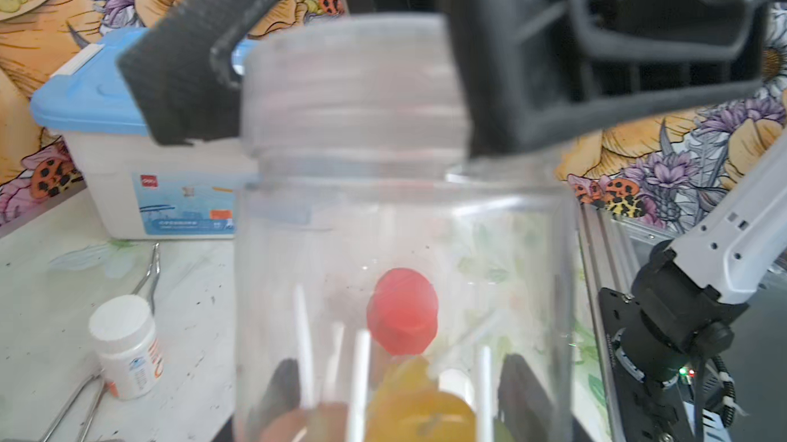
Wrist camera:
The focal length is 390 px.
**Quick question, how long is the small white bottle at pixel (120, 325)? In cm, please.**
About 9.0 cm.

**Could you estimate how far the small white bottle at pixel (120, 325) is from the camera? In cm, please.**
About 31.5 cm.

